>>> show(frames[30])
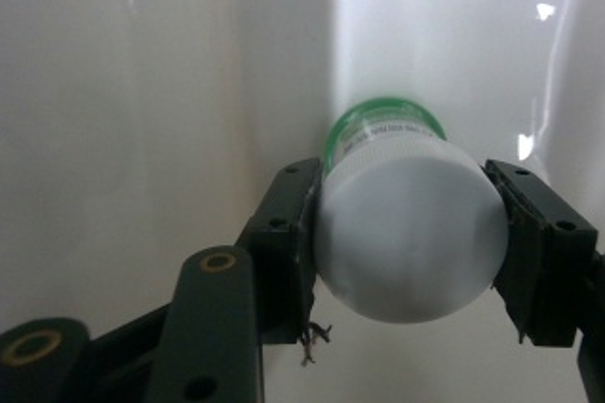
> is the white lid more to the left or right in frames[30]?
Right
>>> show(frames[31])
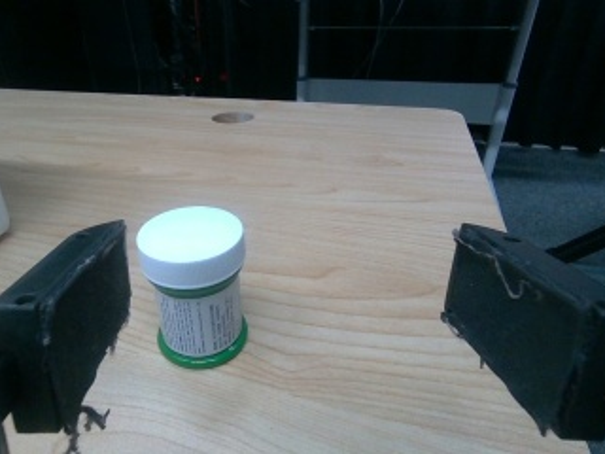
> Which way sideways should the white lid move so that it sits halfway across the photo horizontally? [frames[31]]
Right
